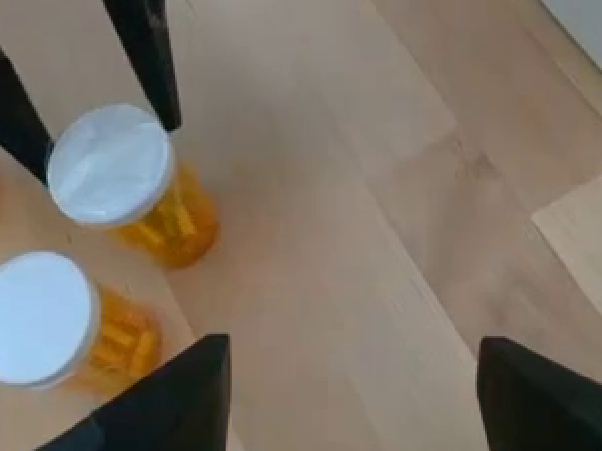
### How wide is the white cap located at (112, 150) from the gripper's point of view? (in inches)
roughly 1.7 in

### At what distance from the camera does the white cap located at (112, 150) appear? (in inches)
roughly 8.8 in

